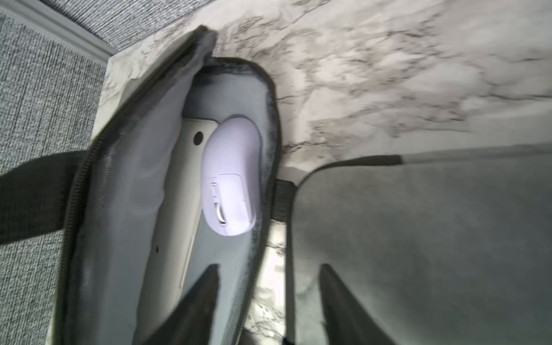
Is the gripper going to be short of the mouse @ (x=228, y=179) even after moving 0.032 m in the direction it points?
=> Yes
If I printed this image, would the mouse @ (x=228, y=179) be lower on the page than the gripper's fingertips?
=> No
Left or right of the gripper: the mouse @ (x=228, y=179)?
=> left
